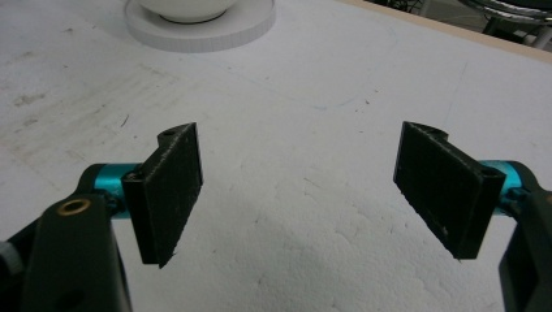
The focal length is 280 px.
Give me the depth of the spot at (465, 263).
Approximately 14.8 cm.
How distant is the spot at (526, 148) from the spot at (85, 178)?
About 26.4 cm.
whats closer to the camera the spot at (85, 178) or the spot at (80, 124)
Pretty sure it's the spot at (85, 178).
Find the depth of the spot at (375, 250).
About 15.2 cm from the camera.
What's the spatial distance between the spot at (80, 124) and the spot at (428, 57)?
About 31.3 cm.
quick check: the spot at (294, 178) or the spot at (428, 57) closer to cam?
The spot at (294, 178) is closest.
